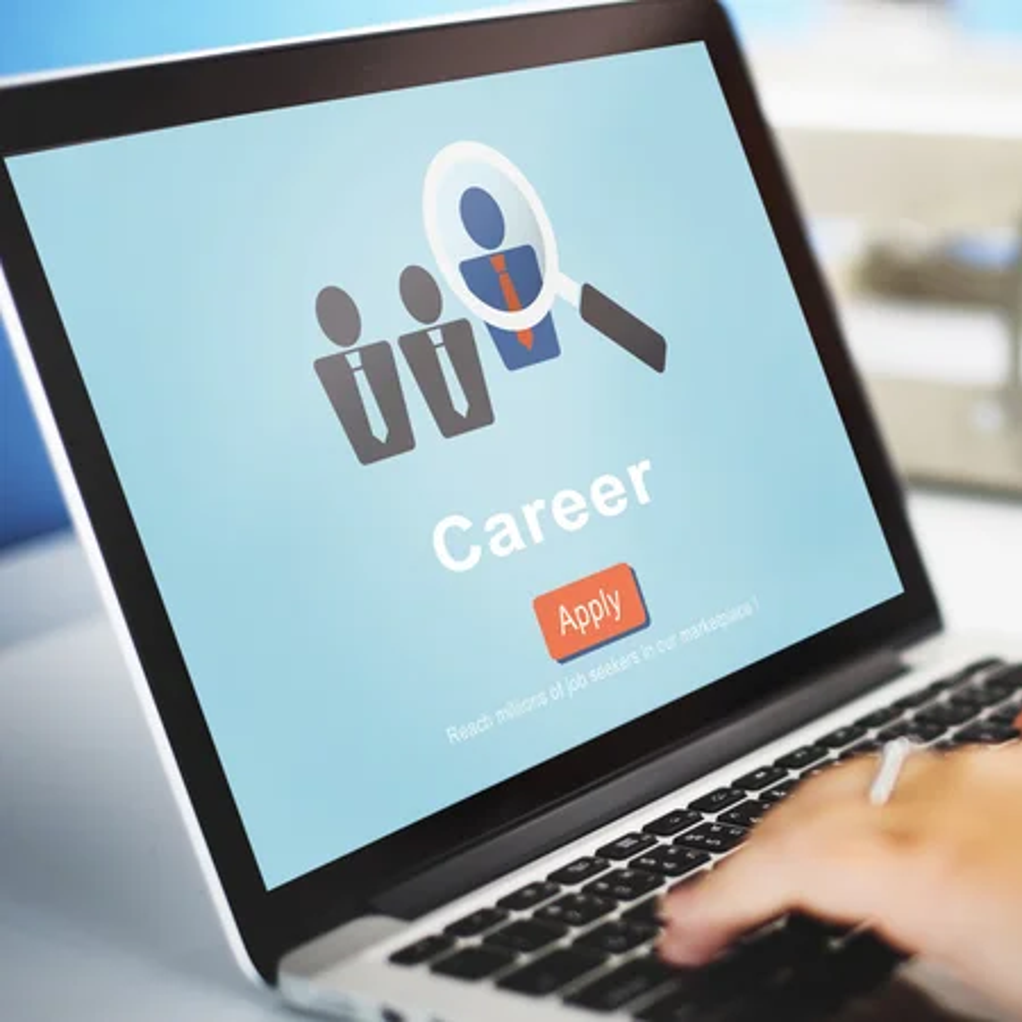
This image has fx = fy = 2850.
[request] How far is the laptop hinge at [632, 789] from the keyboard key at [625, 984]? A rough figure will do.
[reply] 11 cm
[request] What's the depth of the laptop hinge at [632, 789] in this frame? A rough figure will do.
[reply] 78 cm
